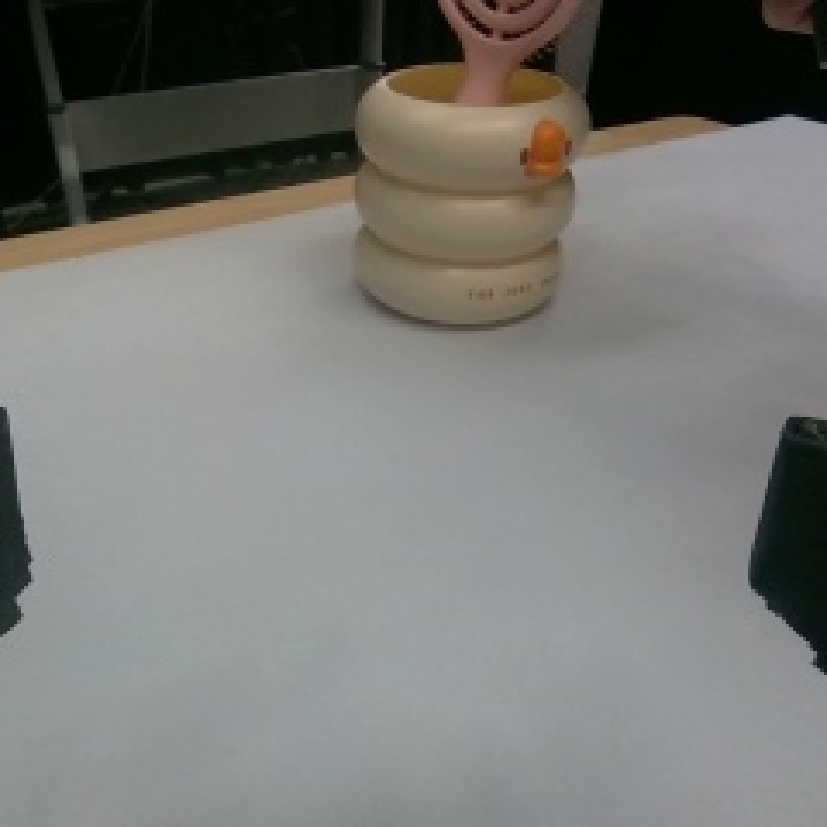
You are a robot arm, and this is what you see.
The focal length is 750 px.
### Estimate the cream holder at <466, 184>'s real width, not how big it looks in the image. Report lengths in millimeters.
Roughly 96 mm

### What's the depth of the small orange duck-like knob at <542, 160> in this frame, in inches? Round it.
Roughly 12 in

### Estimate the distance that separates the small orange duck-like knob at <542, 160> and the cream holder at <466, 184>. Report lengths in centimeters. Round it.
Roughly 3 cm

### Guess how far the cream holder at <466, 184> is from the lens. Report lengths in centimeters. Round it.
Roughly 31 cm

